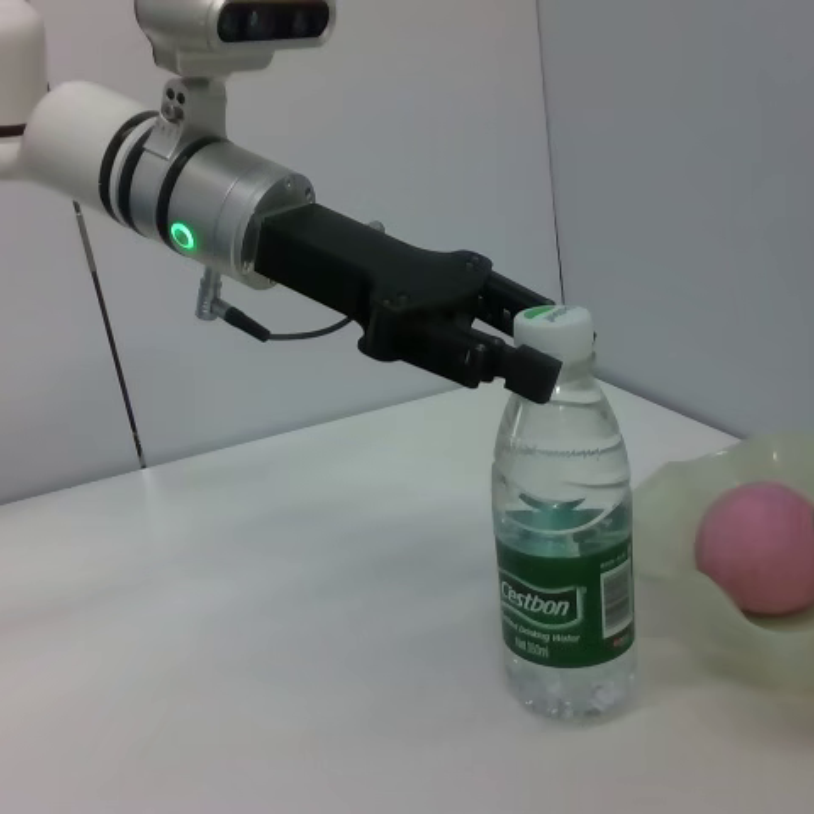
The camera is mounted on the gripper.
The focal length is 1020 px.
which is smaller irl, the bottle or the white cap at [553, 329]
Answer:
the white cap
can you tell me if the white cap at [553, 329] is down or up from the bottle in the picture?
Answer:
up
Does the white cap at [553, 329] have to move left or right to be centred horizontally in the picture?
Answer:
left
